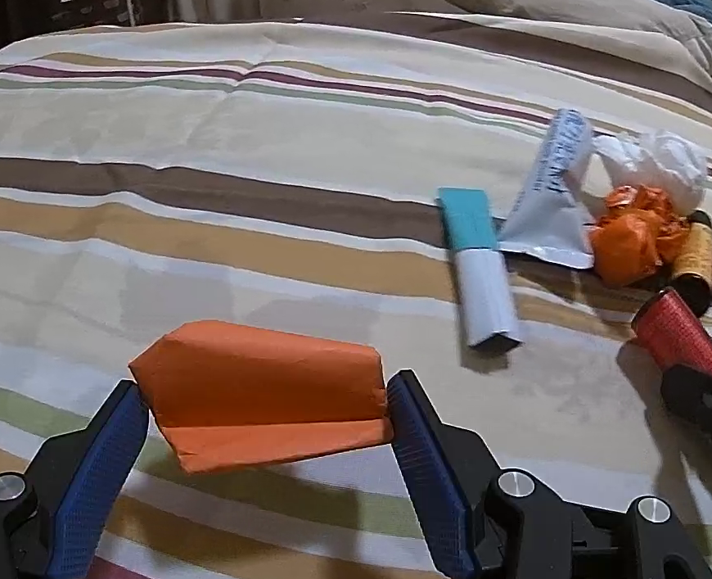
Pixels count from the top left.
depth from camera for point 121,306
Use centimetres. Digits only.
17.2
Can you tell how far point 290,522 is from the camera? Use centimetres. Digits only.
12.9
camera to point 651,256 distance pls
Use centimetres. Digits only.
18.1
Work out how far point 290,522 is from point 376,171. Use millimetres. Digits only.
174
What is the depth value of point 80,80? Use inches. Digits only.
12.0
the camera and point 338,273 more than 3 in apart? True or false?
True.
